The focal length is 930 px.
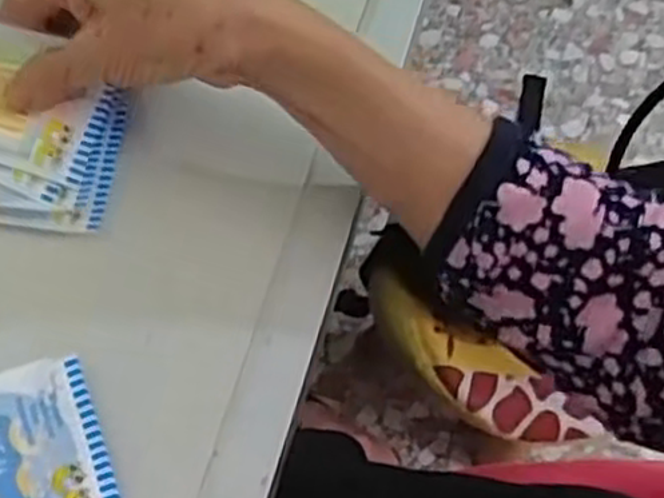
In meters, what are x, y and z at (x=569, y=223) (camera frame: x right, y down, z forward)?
(0.086, -0.009, 0.356)

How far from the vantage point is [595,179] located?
0.363 m

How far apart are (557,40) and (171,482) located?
2.855 feet

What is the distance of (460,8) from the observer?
1.117m

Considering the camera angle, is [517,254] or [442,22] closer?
[517,254]

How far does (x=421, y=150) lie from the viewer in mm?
359

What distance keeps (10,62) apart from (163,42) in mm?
95

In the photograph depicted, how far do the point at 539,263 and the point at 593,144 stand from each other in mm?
708

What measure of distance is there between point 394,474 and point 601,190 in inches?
9.35

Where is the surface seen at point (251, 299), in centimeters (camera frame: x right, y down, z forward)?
(-3.3, 2.1, 38.2)

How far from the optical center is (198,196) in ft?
1.321

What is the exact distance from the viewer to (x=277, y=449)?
0.354 metres

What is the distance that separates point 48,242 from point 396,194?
146 millimetres

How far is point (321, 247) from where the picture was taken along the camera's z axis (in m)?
0.391

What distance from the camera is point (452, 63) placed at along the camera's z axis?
1079 millimetres

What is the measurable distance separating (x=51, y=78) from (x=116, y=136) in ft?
0.139

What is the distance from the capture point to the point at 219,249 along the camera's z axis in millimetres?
392

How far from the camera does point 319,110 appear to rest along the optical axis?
1.166 feet

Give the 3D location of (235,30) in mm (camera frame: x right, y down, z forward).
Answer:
(-35, -80, 339)

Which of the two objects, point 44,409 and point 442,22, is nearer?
point 44,409
